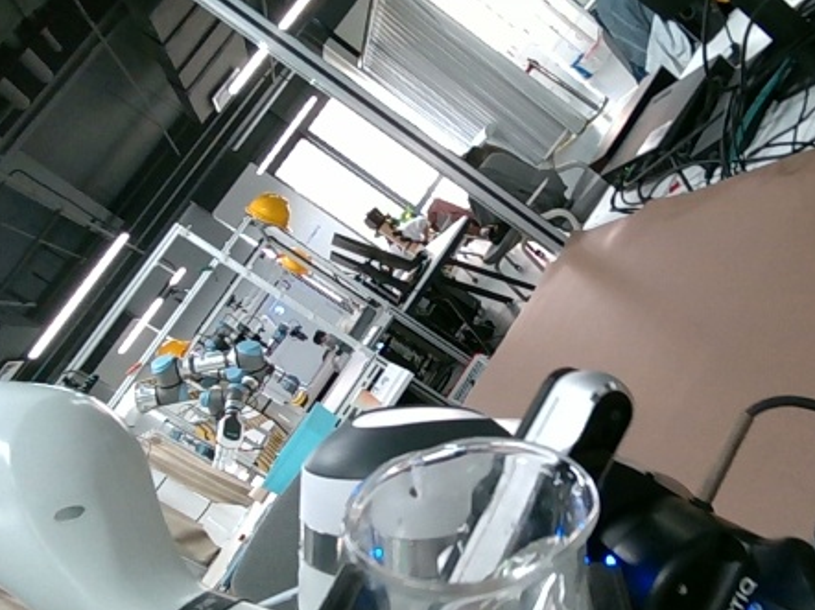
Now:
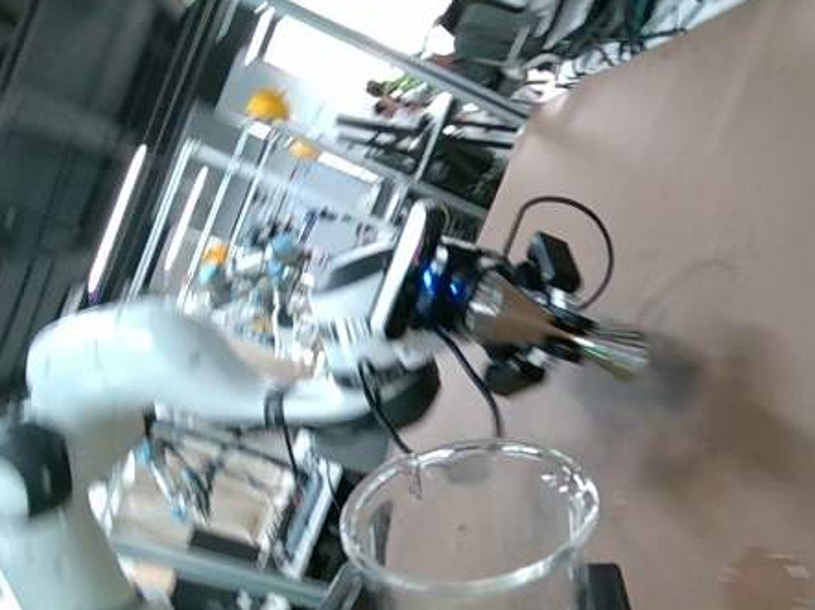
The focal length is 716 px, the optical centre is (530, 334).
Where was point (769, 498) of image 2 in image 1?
out of view
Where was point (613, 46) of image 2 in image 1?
[693, 171]
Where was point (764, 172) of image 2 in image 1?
out of view
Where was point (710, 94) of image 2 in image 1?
out of view
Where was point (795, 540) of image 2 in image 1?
out of view
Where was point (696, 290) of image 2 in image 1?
out of view
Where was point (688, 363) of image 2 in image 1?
out of view
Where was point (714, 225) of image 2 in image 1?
out of view
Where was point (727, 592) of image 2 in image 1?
out of view
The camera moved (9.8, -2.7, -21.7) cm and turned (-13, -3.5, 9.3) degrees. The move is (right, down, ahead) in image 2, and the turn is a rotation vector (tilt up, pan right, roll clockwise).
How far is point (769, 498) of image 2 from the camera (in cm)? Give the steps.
In image 1: out of view, so can't triangulate
Depth ~ 42.7 cm
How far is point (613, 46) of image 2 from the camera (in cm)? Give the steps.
In image 1: (693, 171)
Lens distortion: small
Corrected for the turn = (693, 171) rotated by (13, 3.5, -9.3) degrees = (711, -48)
Parallax in x = 711 - 613 = 98 px
Pixels from centre = 711 - 530 = 181 px
Depth = (focal length * move right - pixels from centre * move ahead) / parallax = (716 * 9.8 - 181 * (-21.7)) / 98 = (7016.8 - (-3927.7)) / 98 = 10944.5 / 98 = 111.7 cm
